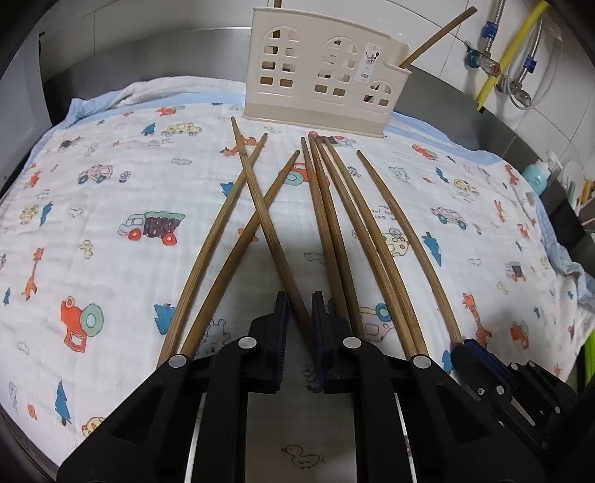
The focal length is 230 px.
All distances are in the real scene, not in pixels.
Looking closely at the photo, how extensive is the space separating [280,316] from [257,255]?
55 millimetres

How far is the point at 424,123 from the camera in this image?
0.355 metres

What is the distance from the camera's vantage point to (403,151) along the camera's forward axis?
271 millimetres

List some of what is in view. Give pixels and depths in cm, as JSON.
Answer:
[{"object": "cream utensil holder", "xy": [323, 74], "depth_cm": 20.0}, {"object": "cartoon-print cloth", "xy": [112, 193], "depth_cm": 14.5}]

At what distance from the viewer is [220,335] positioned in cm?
11.0

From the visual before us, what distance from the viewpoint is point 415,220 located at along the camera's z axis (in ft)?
0.622

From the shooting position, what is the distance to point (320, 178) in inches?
7.65

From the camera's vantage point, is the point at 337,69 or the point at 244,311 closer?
the point at 244,311

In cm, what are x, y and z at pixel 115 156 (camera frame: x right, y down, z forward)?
(-19.6, -8.9, 17.1)

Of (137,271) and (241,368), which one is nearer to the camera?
(241,368)

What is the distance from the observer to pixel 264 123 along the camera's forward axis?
9.51 inches

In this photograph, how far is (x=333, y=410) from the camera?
0.096 metres

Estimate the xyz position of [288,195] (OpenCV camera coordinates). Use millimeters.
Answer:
(-9, -36, 178)

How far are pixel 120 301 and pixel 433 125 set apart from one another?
536 mm

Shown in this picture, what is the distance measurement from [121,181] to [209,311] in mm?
149

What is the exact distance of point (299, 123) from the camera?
250 millimetres

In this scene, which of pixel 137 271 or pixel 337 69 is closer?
pixel 137 271

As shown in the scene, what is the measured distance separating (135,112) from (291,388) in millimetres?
377
